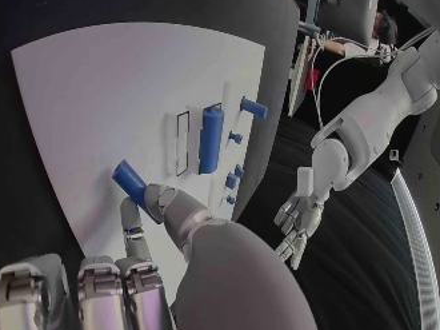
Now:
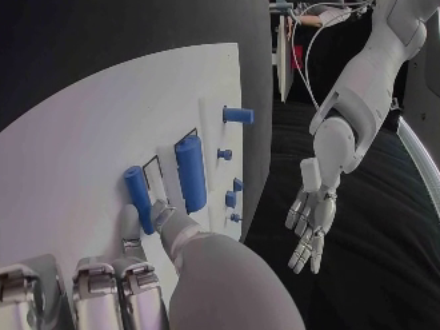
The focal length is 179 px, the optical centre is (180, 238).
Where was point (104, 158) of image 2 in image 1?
[149, 95]
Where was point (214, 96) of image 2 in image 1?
[237, 84]
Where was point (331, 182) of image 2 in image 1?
[321, 193]
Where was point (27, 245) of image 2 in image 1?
[70, 138]
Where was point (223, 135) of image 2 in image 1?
[237, 121]
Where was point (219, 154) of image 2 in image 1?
[230, 136]
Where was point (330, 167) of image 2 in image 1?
[322, 180]
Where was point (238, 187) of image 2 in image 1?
[238, 173]
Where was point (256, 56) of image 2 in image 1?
[278, 65]
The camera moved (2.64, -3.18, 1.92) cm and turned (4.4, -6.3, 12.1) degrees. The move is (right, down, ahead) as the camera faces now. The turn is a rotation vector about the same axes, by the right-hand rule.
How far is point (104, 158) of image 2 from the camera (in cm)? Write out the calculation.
Match in image 1: (149, 95)
Lens distortion: too large to triangulate
Estimated depth ≈ 11.9 cm
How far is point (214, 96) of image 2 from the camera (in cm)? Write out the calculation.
Match in image 1: (237, 84)
Lens distortion: too large to triangulate
Estimated depth ≈ 21.2 cm
